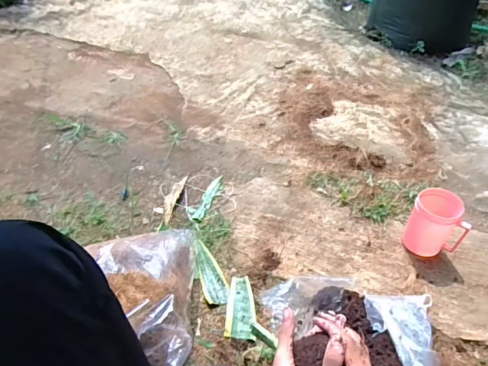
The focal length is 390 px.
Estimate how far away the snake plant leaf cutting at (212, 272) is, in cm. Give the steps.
Opposite edges: (200, 240), (218, 305)
True size ≈ 15.3 cm
Apparent size = √((218 − 200)² + (305 − 240)²) = 67 px
Distance from the camera = focal length × true size ÷ apparent size = 390 × 15.3 ÷ 67 = 89.1 cm
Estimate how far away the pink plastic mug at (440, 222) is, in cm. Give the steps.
Opposite edges: (432, 187), (432, 257)
True size ≈ 15.6 cm
Apparent size = 257 − 187 = 70 px
Distance from the camera = focal length × true size ÷ apparent size = 390 × 15.6 ÷ 70 = 86.9 cm
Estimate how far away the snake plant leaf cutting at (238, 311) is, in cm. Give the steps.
Opposite edges: (246, 275), (240, 339)
True size ≈ 13.5 cm
Apparent size = √((246 − 240)² + (339 − 275)²) = 64 px
Distance from the camera = focal length × true size ÷ apparent size = 390 × 13.5 ÷ 64 = 82.3 cm
